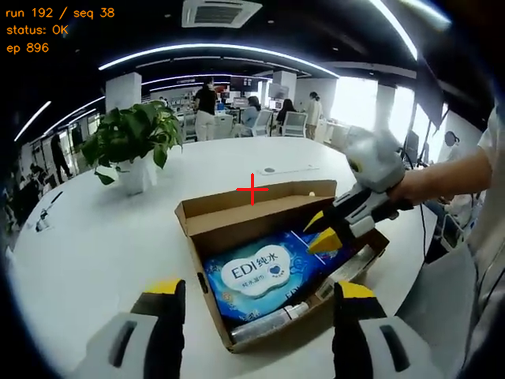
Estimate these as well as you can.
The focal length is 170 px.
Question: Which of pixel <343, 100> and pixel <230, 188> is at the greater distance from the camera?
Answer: pixel <343, 100>

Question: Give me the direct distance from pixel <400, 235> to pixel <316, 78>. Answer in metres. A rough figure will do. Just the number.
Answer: 6.3

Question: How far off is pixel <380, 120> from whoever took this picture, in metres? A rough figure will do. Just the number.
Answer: 3.1

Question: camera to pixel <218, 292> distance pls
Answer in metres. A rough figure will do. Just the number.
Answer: 0.2

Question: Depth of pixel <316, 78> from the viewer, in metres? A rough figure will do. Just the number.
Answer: 4.4

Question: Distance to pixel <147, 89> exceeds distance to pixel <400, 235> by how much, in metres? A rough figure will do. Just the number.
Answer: 3.6

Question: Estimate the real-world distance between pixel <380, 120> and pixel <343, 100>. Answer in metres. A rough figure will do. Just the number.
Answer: 1.4

